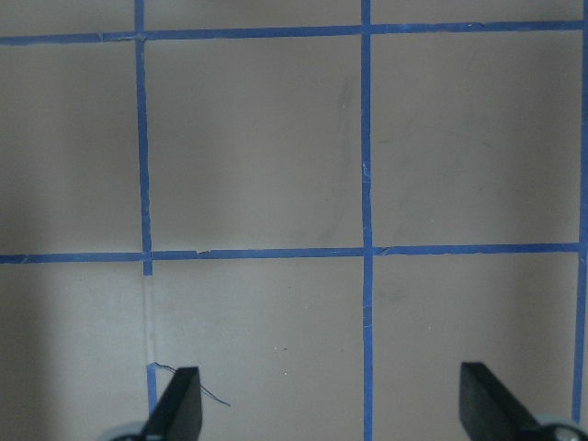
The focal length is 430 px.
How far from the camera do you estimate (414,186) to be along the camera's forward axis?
465 millimetres

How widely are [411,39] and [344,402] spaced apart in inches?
16.03

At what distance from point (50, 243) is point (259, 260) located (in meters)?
0.234

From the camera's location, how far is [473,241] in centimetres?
46.9

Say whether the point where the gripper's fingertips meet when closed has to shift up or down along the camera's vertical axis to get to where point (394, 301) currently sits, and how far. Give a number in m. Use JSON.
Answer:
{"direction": "down", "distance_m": 0.031}

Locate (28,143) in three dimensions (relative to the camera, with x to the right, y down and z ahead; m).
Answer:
(-0.292, -0.086, 0.465)

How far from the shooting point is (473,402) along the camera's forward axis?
13.4cm

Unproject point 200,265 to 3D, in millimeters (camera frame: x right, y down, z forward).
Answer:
(-105, 48, 474)

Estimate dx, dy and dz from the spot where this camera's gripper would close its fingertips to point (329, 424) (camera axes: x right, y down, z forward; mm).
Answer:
(27, 175, 328)

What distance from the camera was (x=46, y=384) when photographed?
48.4 centimetres

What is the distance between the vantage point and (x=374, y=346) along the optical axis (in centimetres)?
48.0

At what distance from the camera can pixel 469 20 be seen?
1.473 feet

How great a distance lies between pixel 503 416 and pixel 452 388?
1.353 ft

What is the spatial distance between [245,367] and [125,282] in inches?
6.52

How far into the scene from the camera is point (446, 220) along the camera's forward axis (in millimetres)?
468

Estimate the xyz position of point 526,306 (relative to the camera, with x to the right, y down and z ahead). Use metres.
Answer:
(0.259, 0.094, 0.475)

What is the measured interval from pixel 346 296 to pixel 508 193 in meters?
0.209

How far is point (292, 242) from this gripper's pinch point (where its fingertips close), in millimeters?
313

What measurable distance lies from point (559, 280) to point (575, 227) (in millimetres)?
61

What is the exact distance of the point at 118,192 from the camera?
46.8cm

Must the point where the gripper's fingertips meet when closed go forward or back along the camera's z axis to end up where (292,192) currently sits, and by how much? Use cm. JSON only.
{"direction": "forward", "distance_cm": 30.6}

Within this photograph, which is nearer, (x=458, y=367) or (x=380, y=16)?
(x=380, y=16)

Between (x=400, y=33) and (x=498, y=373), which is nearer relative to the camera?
(x=400, y=33)

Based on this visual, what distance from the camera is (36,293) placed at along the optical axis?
477 mm
